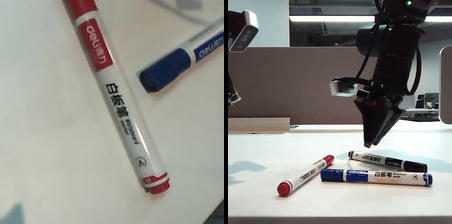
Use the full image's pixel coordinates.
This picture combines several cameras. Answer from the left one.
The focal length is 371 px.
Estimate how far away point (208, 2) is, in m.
0.26
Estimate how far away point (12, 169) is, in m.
0.20
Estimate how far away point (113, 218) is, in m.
0.22
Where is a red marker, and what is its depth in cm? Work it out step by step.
Location: (112, 76)
Edge pixels: (98, 82), (122, 72)
Span in pixels = sqrt((122 - 98)**2 + (82 - 72)**2) = 26 px
Actual span ~ 1.5 cm
Depth = focal length * actual span / span in pixels = 371 * 1.5 / 26 = 21.4 cm
